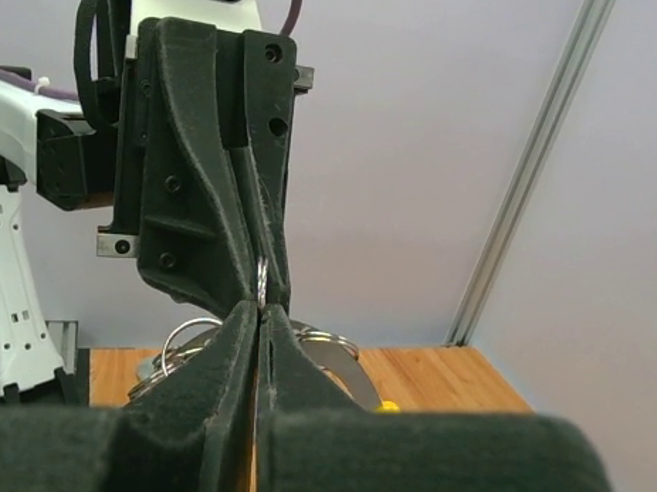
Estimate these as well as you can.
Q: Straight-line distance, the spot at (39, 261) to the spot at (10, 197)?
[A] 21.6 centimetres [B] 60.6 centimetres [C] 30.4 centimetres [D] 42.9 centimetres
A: C
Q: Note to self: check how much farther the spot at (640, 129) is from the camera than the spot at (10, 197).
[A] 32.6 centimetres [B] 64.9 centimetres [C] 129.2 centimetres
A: A
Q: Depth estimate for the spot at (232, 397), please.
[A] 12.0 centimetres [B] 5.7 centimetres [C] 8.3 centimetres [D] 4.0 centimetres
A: C
